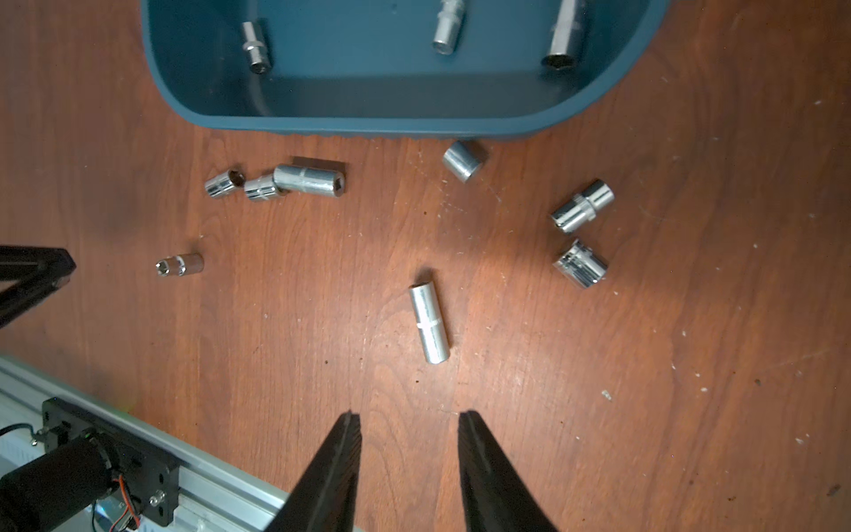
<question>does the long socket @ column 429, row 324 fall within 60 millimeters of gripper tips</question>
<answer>no</answer>
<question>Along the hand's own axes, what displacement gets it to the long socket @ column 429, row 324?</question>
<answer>right by 7 millimeters, then down by 28 millimeters, then forward by 90 millimeters</answer>
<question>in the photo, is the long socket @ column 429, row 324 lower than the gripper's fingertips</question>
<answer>no</answer>
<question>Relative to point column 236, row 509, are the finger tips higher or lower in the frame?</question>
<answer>higher</answer>
